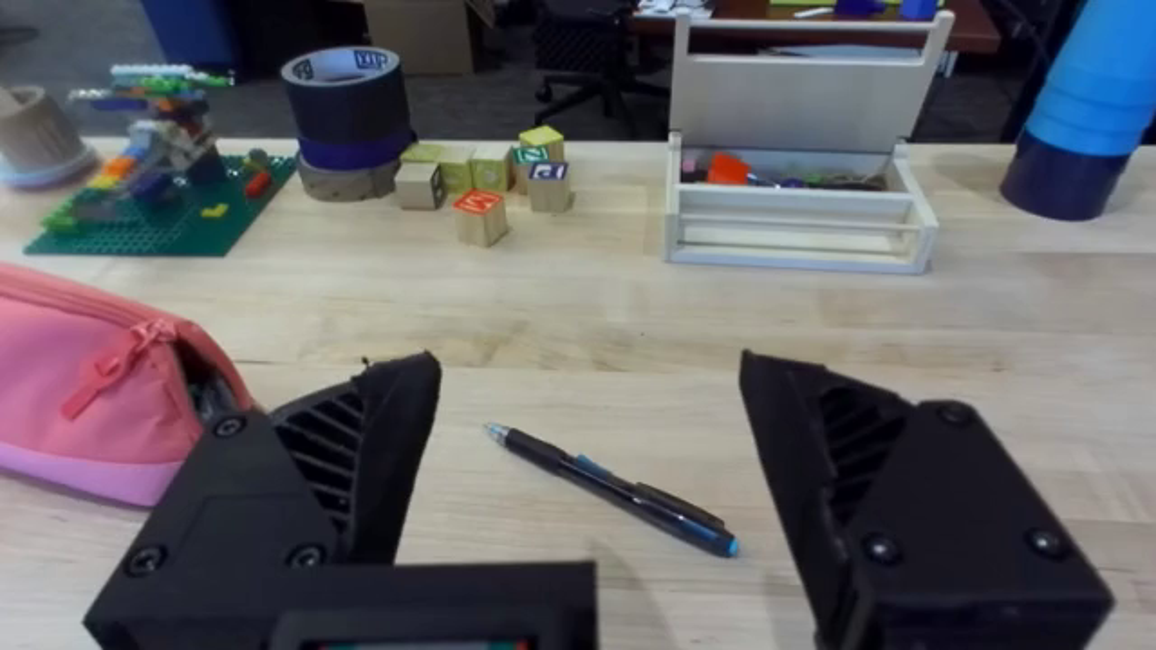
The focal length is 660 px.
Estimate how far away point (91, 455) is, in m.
0.317
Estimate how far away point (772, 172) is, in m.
0.535
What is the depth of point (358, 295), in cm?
46.1
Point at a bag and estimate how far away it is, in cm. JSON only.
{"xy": [100, 389], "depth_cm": 31.1}
